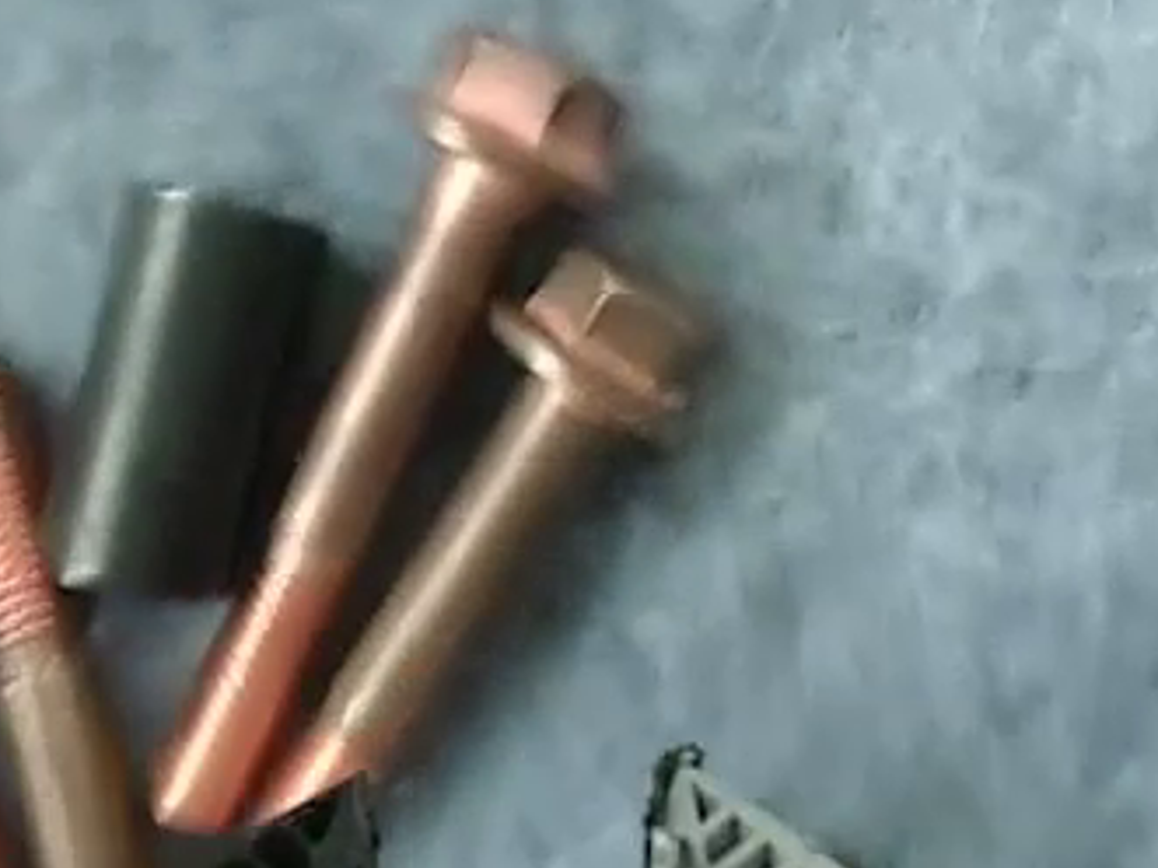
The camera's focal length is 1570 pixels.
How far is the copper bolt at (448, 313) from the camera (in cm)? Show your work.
Real span: about 6.6 cm
Opposite edges: (268, 758), (551, 61)
Span in pixels = sqrt((551 - 268)^2 + (758 - 61)^2) = 752 px
Depth = focal length * real span / span in pixels = 1570 * 6.6 / 752 = 13.8 cm
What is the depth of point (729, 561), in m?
0.140
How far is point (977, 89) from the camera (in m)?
0.132
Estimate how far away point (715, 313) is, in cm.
13.8
